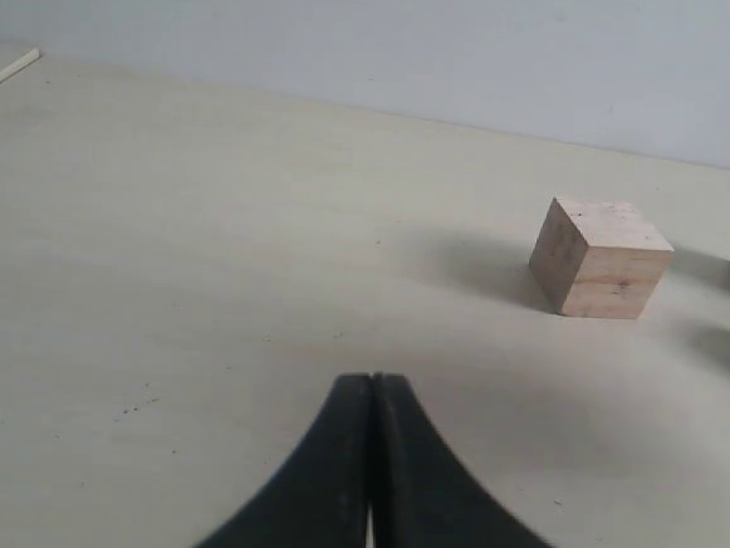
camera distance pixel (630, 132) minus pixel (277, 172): 5 inches
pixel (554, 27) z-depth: 24 inches
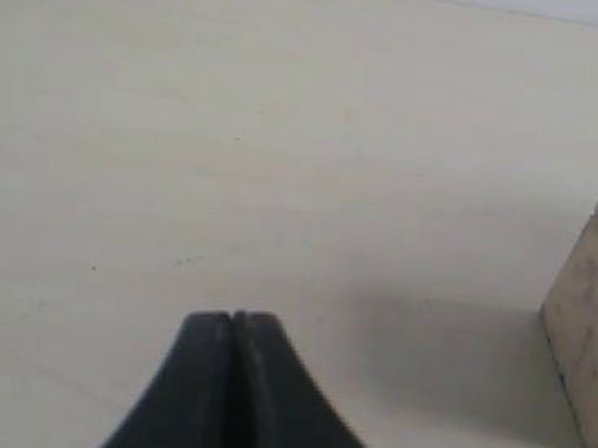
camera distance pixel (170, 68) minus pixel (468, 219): 3 inches
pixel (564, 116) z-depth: 22 inches
